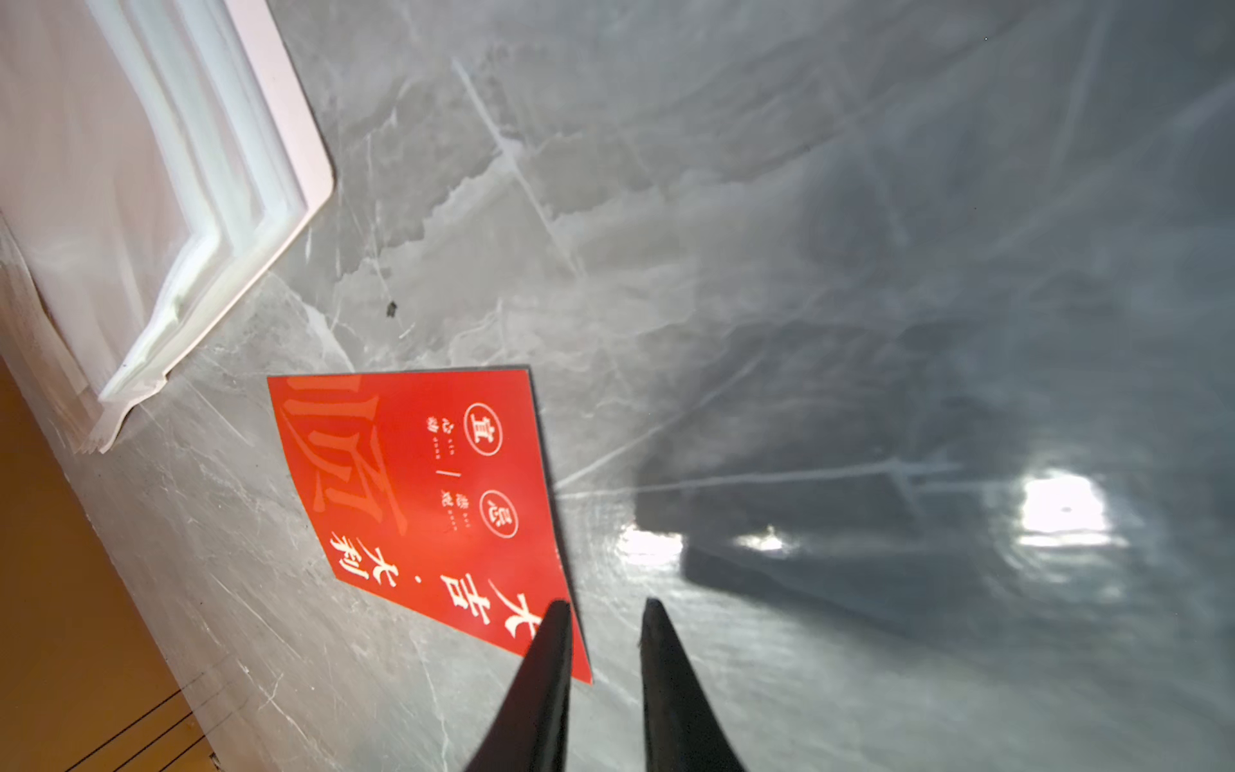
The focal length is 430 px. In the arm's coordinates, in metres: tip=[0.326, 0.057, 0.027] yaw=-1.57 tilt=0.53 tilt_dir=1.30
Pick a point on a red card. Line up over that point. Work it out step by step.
Red card: at (413, 451)
Where the gripper would land: (641, 570)
Offset right in the picture ~ -0.083 m
Offset up in the picture ~ 0.010 m
Picture right, in the arm's axes = (cos(yaw), sin(yaw)) = (cos(-1.57), sin(-1.57)) = (0.001, -1.000)
Picture up, in the arm's axes = (-sin(yaw), cos(yaw)) = (1.000, 0.001)
Move = offset right * picture right + offset up * picture up = -0.083 * (0.001, -1.000) + 0.010 * (1.000, 0.001) = (0.010, 0.083) m
New position = tip + move = (0.326, 0.057) + (0.010, 0.083) = (0.336, 0.140) m
Distance to move = sqrt(0.010**2 + 0.083**2) = 0.084 m
Already lined up (within 0.02 m)? 0.084 >= 0.02, so no
